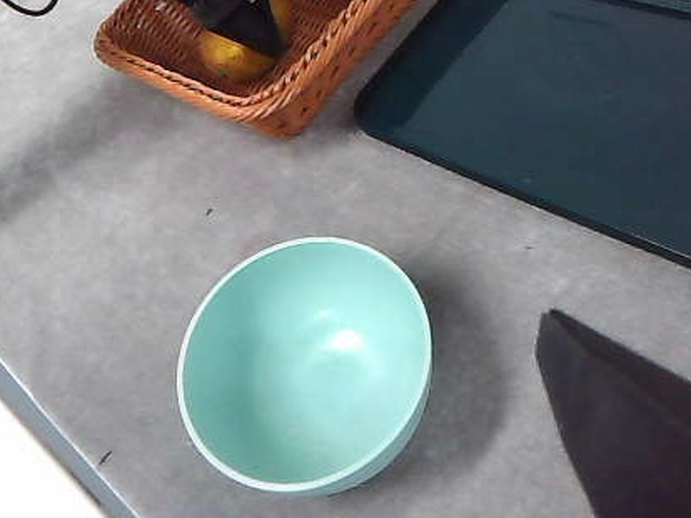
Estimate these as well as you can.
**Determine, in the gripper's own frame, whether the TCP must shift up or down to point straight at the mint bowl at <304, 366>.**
down

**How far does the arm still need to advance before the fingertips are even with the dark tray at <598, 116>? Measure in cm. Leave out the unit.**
29.5

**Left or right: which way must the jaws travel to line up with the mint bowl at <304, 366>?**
right

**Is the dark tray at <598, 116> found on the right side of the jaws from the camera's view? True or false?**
True.

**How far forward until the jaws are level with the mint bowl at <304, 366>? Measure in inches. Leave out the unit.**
8.6

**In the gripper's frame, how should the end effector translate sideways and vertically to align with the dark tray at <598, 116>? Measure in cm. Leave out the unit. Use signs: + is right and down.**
(18.8, 6.0)

